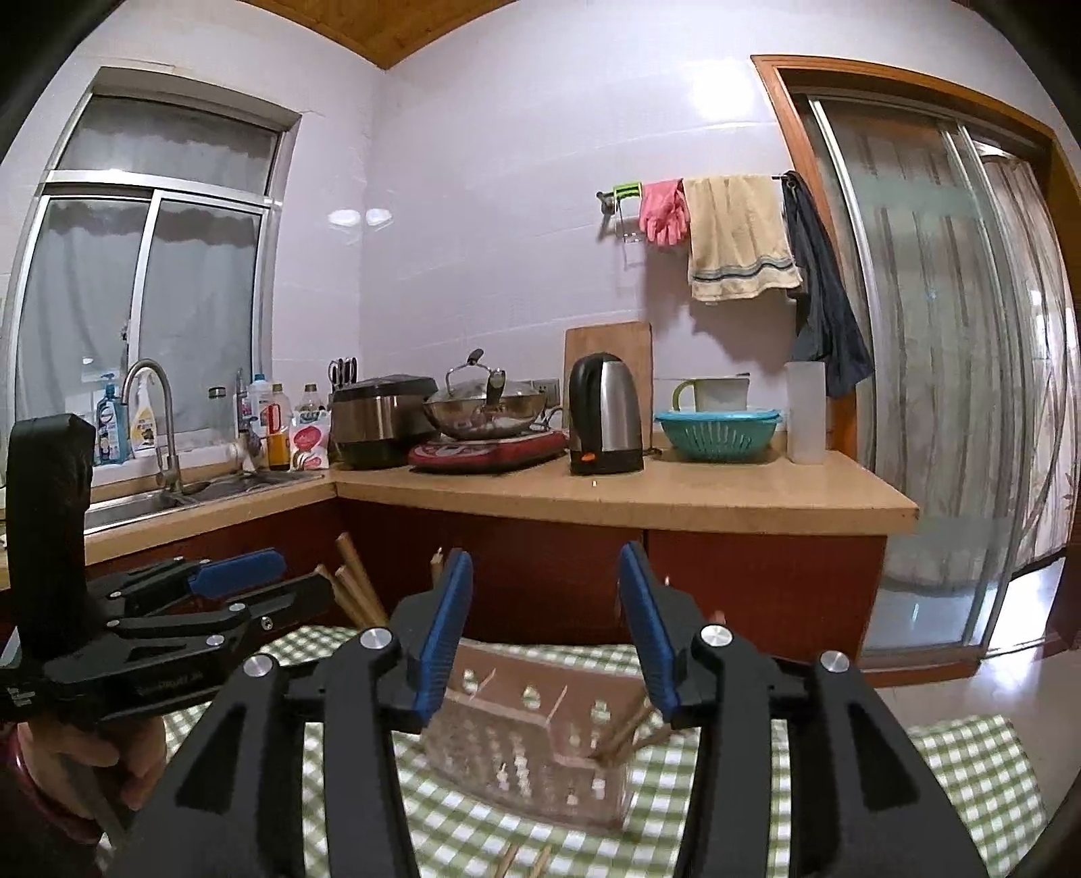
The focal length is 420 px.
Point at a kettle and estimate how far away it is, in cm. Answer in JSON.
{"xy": [602, 398], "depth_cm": 76.3}
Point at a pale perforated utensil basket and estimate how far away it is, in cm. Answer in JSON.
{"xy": [515, 733], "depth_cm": 23.1}
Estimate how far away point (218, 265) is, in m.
1.144
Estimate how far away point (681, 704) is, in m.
0.063
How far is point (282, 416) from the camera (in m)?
1.121
